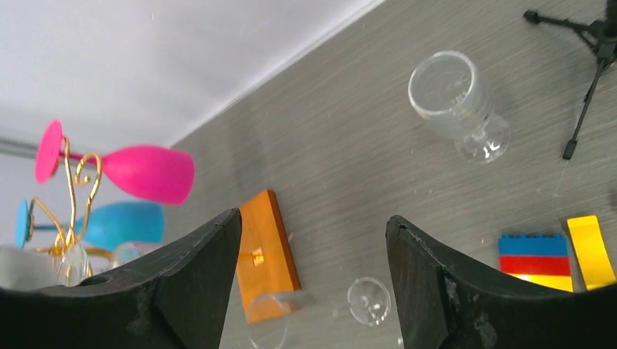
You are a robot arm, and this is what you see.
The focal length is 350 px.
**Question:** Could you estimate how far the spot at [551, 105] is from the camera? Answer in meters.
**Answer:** 0.397

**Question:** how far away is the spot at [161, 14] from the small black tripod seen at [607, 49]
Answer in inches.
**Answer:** 23.1

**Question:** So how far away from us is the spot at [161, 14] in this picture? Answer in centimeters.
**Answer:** 56.1

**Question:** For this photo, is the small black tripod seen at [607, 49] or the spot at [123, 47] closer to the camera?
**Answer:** small black tripod seen at [607, 49]

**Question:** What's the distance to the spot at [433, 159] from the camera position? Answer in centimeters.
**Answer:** 47.1

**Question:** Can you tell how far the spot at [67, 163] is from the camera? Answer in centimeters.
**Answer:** 40.0

